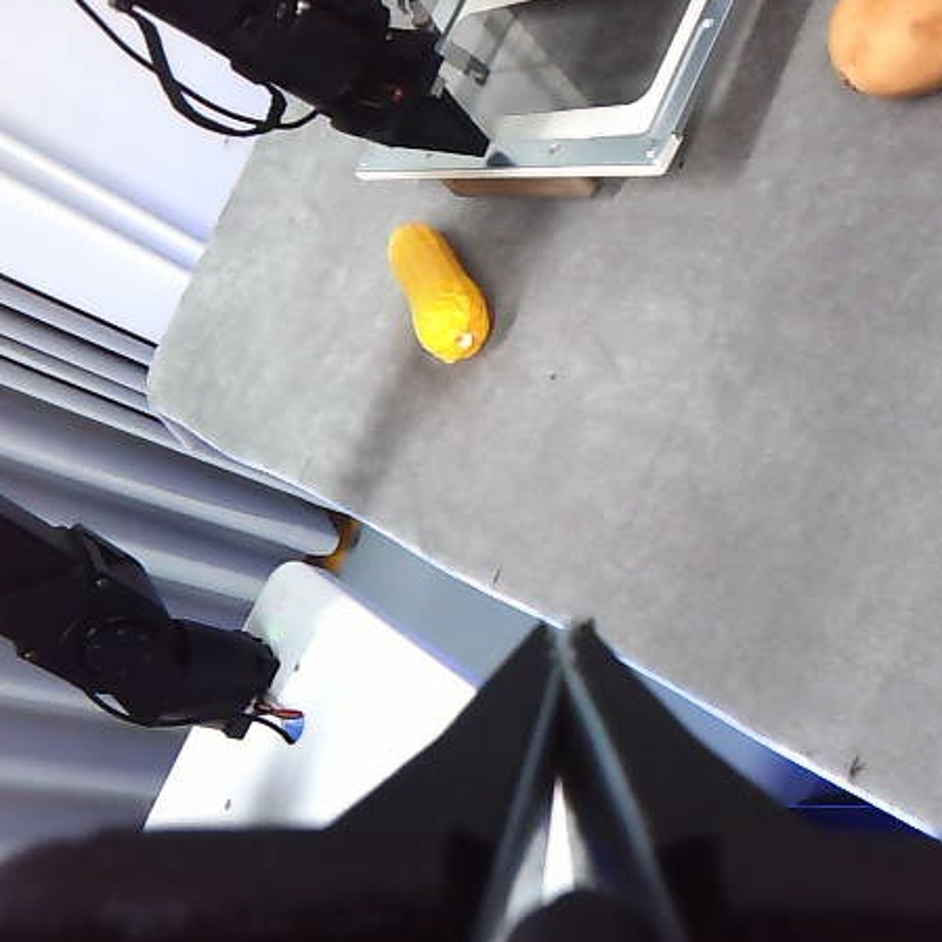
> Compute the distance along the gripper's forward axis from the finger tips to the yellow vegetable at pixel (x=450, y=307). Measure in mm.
438 millimeters.
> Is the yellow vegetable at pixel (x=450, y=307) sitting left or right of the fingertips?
Left.
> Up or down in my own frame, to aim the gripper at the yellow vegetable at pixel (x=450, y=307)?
Down.
